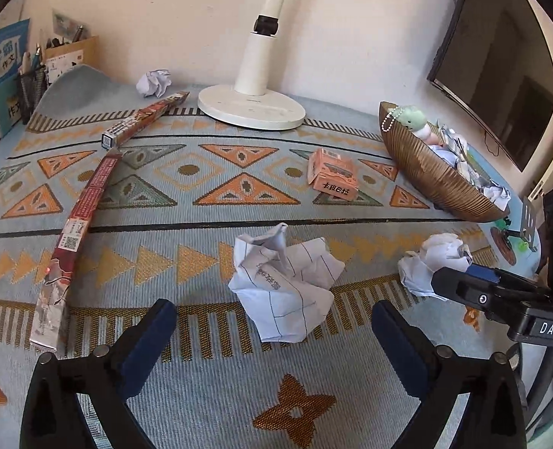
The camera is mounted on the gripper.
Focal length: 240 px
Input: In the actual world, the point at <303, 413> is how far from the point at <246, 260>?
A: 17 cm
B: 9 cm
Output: B
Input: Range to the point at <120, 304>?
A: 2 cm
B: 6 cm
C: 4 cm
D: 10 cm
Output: D
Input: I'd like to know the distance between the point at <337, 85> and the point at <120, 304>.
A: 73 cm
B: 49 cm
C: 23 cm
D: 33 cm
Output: B
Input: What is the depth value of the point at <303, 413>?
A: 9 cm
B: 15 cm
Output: A
